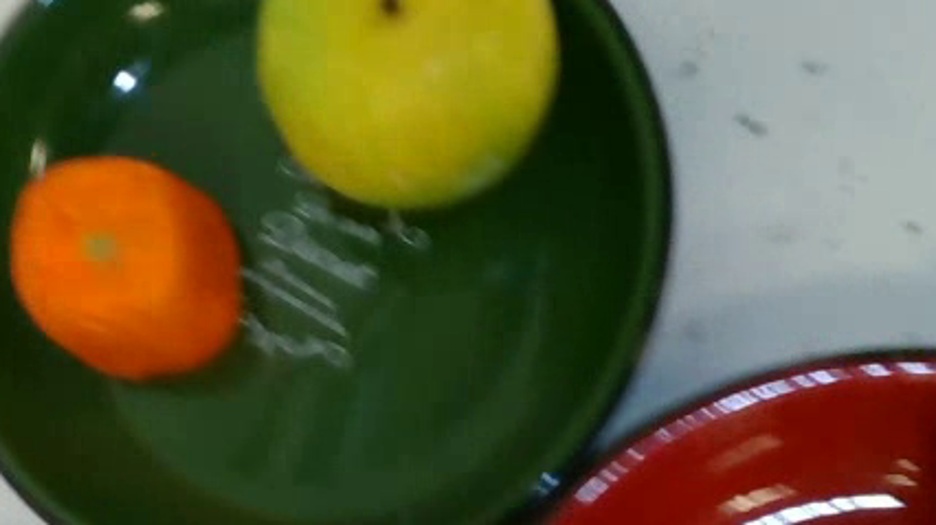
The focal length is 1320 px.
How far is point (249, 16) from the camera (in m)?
0.427
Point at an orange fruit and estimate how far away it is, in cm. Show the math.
Pixel: (126, 255)
Endpoints: (12, 269), (238, 269)
Apparent size = 238 - 12 = 226 px
Real size ≈ 6.6 cm
Distance = focal length · real size / apparent size = 1320 · 6.6 / 226 = 38.5 cm
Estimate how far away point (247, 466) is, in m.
0.406
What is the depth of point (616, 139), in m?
0.375
